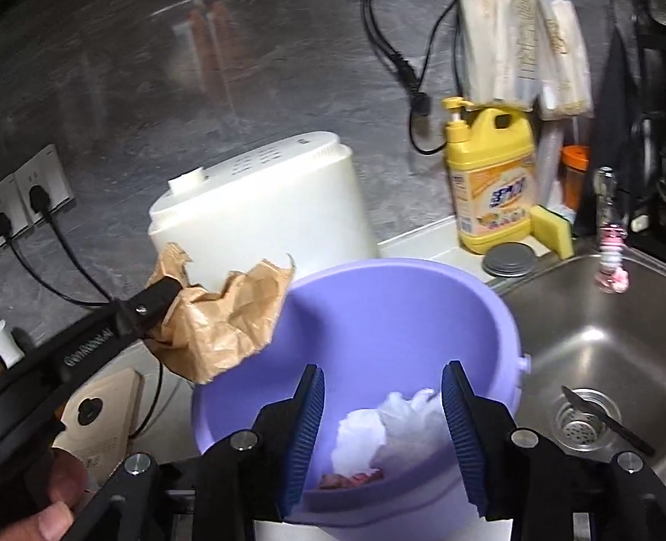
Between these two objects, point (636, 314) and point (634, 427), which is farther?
point (636, 314)

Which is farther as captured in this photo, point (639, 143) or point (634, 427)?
point (639, 143)

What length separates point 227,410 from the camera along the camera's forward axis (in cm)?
22.2

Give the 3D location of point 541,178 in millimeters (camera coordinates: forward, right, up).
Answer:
(527, 343, 158)

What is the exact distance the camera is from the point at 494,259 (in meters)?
0.51

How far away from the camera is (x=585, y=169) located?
1.640 feet

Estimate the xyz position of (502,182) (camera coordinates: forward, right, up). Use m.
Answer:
(0.489, 0.246, 0.132)

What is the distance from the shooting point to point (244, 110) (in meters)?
0.45

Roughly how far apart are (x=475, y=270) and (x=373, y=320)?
0.962 ft

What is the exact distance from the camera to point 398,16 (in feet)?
1.43

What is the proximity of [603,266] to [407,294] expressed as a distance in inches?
10.92

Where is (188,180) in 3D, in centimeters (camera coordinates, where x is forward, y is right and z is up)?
(32.9, -14.1, 8.6)

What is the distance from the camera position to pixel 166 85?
0.41 meters

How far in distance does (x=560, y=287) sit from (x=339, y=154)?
402 millimetres

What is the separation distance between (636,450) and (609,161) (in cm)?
44.6

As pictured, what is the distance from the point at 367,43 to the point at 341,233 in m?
0.32

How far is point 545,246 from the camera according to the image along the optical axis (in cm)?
51.0

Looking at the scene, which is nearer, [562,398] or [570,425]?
[570,425]

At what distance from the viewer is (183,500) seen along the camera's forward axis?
0.07 m

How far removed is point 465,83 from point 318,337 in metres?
0.42

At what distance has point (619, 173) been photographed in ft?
1.32
